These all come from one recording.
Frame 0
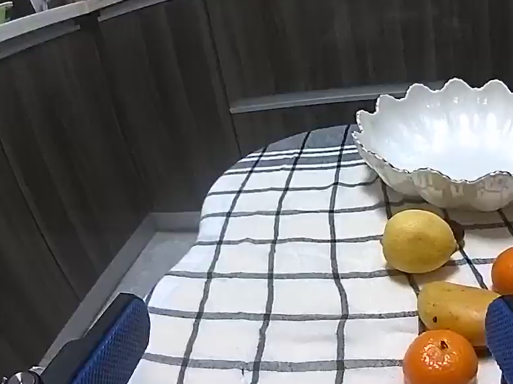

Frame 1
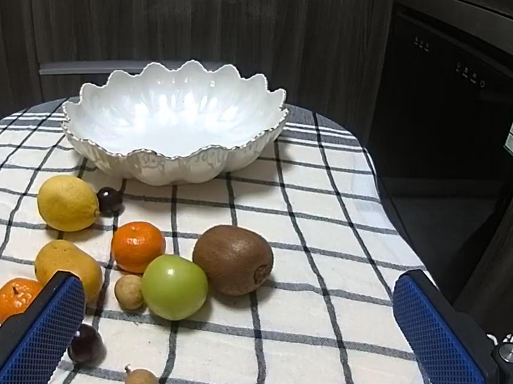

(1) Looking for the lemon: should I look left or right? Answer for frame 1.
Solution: left
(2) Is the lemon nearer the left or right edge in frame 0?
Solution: right
